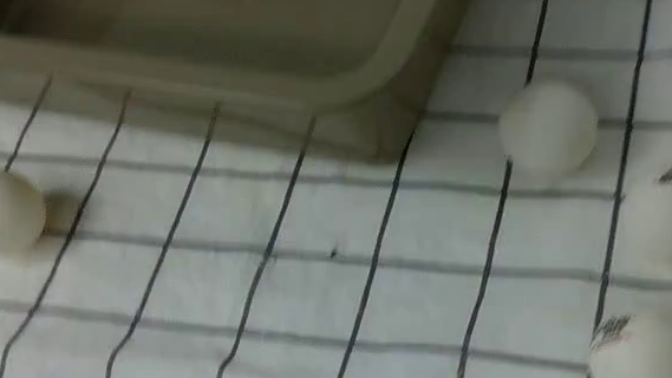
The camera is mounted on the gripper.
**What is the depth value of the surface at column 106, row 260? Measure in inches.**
~19.1 inches

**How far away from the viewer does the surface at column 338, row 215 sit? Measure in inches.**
~18.2 inches

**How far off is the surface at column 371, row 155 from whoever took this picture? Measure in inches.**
~18.1 inches

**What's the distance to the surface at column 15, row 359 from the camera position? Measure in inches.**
~18.4 inches

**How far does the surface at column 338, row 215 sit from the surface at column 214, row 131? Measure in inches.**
~3.1 inches

